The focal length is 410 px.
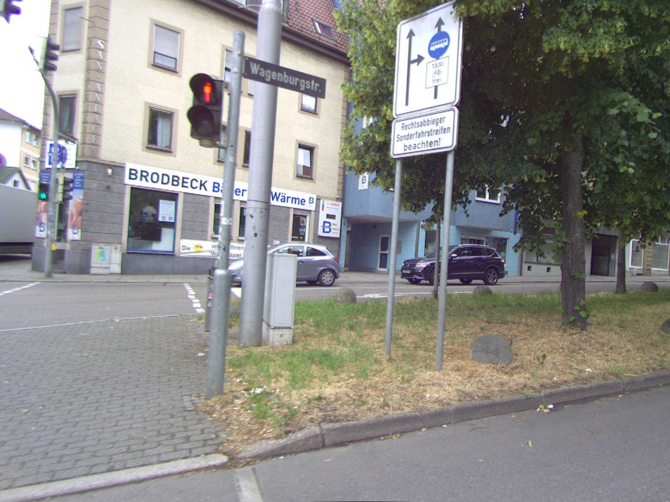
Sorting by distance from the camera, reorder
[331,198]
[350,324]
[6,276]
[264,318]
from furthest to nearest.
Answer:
[331,198]
[6,276]
[350,324]
[264,318]

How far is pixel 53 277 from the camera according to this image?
13.7 m

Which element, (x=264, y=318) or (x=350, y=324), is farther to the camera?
(x=350, y=324)

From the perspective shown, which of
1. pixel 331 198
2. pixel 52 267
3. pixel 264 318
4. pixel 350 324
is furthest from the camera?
pixel 331 198

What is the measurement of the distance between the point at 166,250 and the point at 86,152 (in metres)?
4.46

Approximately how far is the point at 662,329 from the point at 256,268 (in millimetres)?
6487

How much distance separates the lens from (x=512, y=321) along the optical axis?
6860 mm

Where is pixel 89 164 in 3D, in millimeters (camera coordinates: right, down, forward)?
(-9153, -3122, 16163)

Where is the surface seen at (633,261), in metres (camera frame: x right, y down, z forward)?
(21.55, 0.75, 28.28)

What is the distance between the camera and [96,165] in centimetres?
1630

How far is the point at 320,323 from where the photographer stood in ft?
22.9

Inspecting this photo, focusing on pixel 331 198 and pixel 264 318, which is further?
pixel 331 198

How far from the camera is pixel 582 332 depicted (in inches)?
229

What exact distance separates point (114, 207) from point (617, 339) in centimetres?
1693

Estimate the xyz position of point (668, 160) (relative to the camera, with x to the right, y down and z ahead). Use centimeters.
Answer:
(540, -142, 632)

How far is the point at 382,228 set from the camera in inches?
930

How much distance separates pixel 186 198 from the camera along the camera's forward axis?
18.0 metres

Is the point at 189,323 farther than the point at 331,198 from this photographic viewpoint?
No

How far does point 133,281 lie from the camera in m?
13.9

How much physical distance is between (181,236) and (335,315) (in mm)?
12399

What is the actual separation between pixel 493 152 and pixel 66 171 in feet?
53.6

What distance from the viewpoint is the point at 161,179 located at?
57.2 ft

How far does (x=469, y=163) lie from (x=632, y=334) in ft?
11.8
